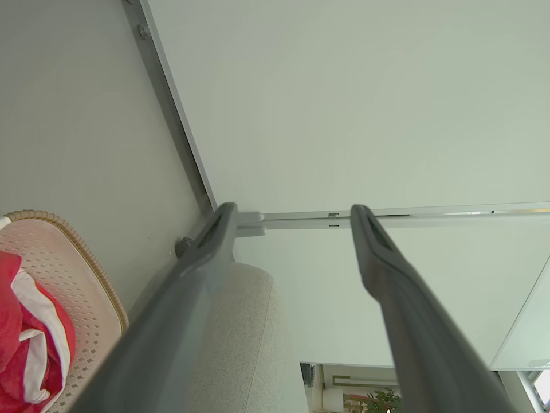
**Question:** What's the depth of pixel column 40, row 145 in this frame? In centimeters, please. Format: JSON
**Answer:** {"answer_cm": 49.0}

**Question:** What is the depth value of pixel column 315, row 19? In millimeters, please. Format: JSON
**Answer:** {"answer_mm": 612}

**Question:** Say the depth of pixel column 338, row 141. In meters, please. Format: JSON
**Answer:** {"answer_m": 0.783}

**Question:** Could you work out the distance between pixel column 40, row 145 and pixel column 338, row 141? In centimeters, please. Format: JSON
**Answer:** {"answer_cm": 66.6}

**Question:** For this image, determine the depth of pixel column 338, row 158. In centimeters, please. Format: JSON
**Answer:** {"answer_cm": 81.4}

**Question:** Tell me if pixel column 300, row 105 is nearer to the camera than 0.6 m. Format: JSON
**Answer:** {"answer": false}

